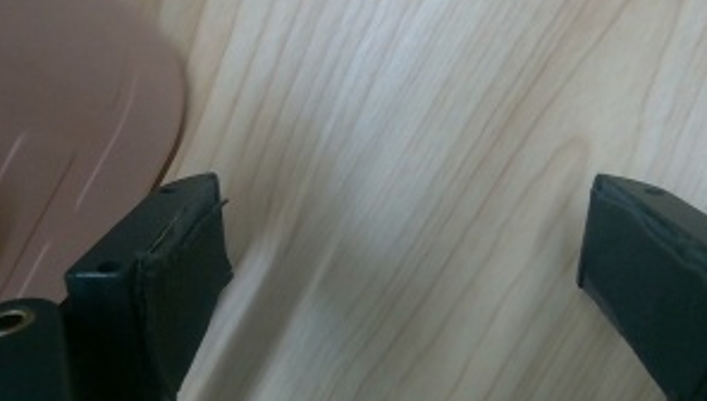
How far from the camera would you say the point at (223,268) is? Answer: 103mm
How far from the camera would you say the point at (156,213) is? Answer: 85mm
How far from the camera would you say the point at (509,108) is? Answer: 118mm
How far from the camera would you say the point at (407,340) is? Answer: 117mm
